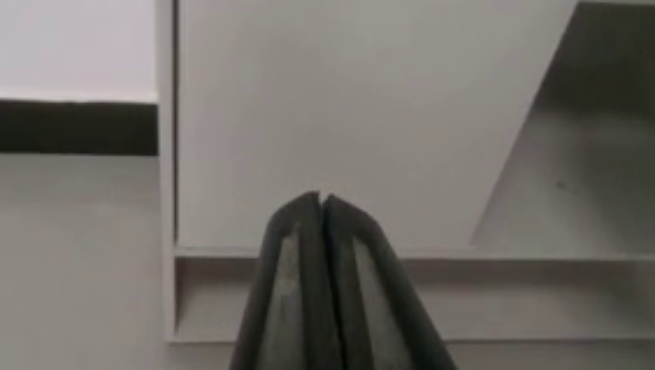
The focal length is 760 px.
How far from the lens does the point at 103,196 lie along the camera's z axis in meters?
0.65

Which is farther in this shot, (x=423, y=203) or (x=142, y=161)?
(x=142, y=161)

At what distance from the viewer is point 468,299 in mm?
632

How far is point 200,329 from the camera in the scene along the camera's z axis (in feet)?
1.86

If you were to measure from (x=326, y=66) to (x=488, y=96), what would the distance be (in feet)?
0.31

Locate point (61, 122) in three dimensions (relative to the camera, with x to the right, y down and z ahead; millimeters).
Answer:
(-232, -55, 653)

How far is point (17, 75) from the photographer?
2.051 ft

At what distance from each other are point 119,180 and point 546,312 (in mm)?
382

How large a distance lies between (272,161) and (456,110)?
106mm

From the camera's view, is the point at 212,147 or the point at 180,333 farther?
the point at 180,333

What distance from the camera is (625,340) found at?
2.151 ft

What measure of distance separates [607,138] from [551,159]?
0.181ft

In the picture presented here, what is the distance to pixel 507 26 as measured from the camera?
1.318 ft

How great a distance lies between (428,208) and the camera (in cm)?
49.2

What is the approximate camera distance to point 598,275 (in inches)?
26.53

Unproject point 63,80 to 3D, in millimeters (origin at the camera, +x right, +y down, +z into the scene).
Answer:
(-223, -89, 635)

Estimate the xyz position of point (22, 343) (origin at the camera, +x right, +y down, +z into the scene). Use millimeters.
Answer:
(-231, 118, 552)

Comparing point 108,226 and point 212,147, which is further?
point 108,226

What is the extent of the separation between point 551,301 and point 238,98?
0.37 m

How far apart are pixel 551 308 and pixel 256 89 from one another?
0.37 meters

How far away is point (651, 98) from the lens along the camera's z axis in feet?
2.15
